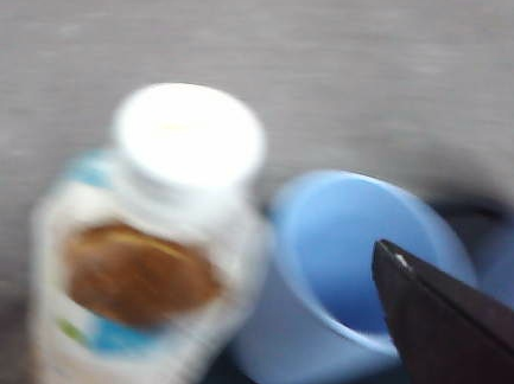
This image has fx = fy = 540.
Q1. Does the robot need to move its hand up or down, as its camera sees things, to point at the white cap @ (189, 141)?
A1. Up

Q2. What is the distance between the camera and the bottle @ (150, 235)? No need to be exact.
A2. 128 millimeters

